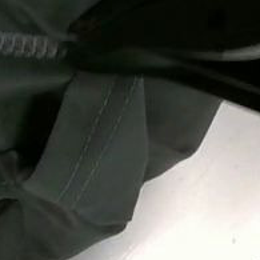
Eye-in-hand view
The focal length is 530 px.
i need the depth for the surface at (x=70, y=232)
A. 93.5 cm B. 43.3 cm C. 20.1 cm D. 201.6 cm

C.

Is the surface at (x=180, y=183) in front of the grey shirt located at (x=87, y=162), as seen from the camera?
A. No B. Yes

A.

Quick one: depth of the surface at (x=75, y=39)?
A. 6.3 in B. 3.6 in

A.

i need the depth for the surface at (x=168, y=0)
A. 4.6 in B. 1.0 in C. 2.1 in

A.

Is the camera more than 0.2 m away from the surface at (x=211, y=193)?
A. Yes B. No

A.

